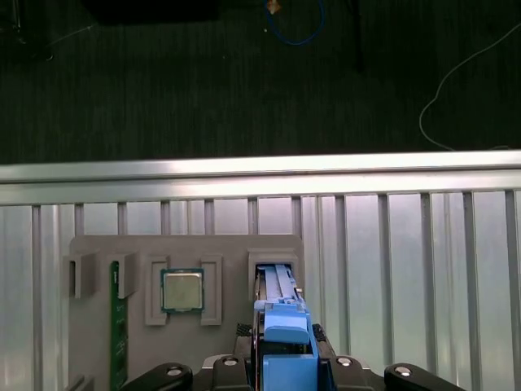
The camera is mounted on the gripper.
> If the image were cropped to keep only x >= width / 2, would the thin green memory stick at (118,305) be cut out?
yes
> To push the thin green memory stick at (118,305) aside, should the gripper travel along the right or left part of the frame?
left
